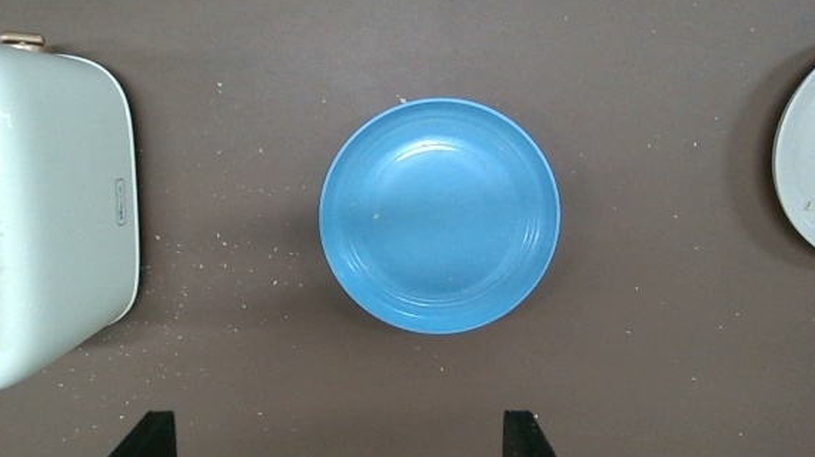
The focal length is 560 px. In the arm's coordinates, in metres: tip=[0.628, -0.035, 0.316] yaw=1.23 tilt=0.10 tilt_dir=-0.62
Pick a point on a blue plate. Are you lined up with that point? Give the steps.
Blue plate: at (439, 196)
Where the gripper would land: (375, 218)
Offset right in the picture ≈ 0.055 m
Offset up in the picture ≈ 0.018 m
Picture right, in the arm's axes = (cos(yaw), sin(yaw)) = (cos(1.23), sin(1.23)) = (0.334, 0.942)
Picture up, in the arm's axes = (-sin(yaw), cos(yaw)) = (-0.942, 0.334)
Move = offset right × picture right + offset up × picture up = 0.055 × (0.334, 0.942) + 0.018 × (-0.942, 0.334) = (0.001, 0.058) m
Goal = tip + move = (0.628, -0.035) + (0.001, 0.058) = (0.629, 0.023) m
Distance to move = √(0.001² + 0.058²) = 0.058 m
Lined up (within 0.02 m)? 0.058 ≥ 0.02, so no
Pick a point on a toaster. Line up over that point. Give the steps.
Toaster: at (33, 117)
Where the gripper would land: (375, 218)
Offset right in the picture ≈ -0.202 m
Offset up in the picture ≈ 0.091 m
Picture right, in the arm's axes = (cos(yaw), sin(yaw)) = (cos(1.23), sin(1.23)) = (0.334, 0.942)
Picture up, in the arm's axes = (-sin(yaw), cos(yaw)) = (-0.942, 0.334)
Move = offset right × picture right + offset up × picture up = -0.202 × (0.334, 0.942) + 0.091 × (-0.942, 0.334) = (-0.153, -0.160) m
Goal = tip + move = (0.628, -0.035) + (-0.153, -0.160) = (0.475, -0.195) m
Distance to move = √((-0.153)² + (-0.160)²) = 0.221 m
Lined up to begin with (within 0.02 m)? 0.221 ≥ 0.02, so no
